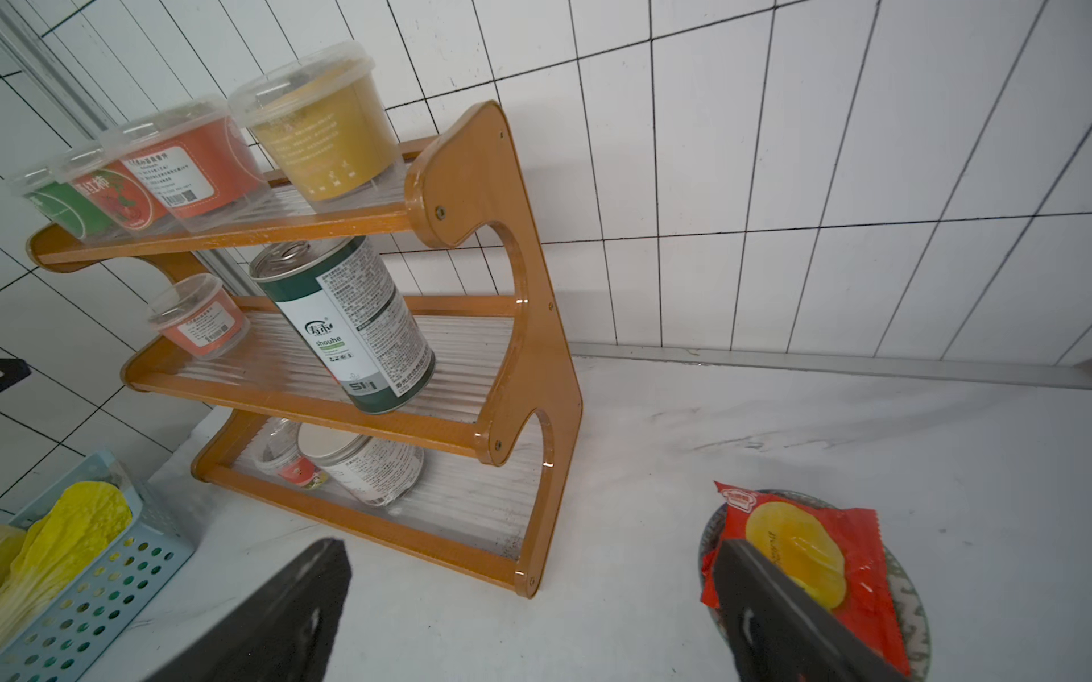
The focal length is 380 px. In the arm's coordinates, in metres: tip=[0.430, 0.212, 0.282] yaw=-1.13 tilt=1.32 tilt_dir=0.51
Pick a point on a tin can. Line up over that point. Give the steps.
Tin can: pixel (327, 282)
Going straight down, the gripper lands: below the picture
Error right in the picture: about -0.129 m
Error up in the picture: about 0.158 m
Picture right, in the arm's axes = (cos(yaw), sin(yaw)) = (cos(-1.13), sin(-1.13)) = (0.427, -0.904)
Picture up, in the arm's axes = (-sin(yaw), cos(yaw)) = (0.904, 0.427)
Move = error right * picture right + error up * picture up = -0.129 * (0.427, -0.904) + 0.158 * (0.904, 0.427) = (0.088, 0.184) m
New position = tip + move = (0.430, 0.212) + (0.088, 0.184) = (0.518, 0.396) m
Length of the move = sqrt(0.088^2 + 0.184^2) = 0.204 m
Lined up before the move (within 0.02 m)? 0.204 >= 0.02, so no
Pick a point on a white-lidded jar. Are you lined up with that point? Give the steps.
White-lidded jar: pixel (373, 465)
Going straight down, the gripper lands: below the picture
Error right in the picture: about -0.208 m
Error up in the picture: about 0.166 m
Picture right, in the arm's axes = (cos(yaw), sin(yaw)) = (cos(-1.13), sin(-1.13)) = (0.427, -0.904)
Picture up, in the arm's axes = (-sin(yaw), cos(yaw)) = (0.904, 0.427)
Move = error right * picture right + error up * picture up = -0.208 * (0.427, -0.904) + 0.166 * (0.904, 0.427) = (0.061, 0.259) m
New position = tip + move = (0.430, 0.212) + (0.061, 0.259) = (0.491, 0.471) m
Length of the move = sqrt(0.061^2 + 0.259^2) = 0.266 m
Lined up (within 0.02 m)? 0.266 >= 0.02, so no
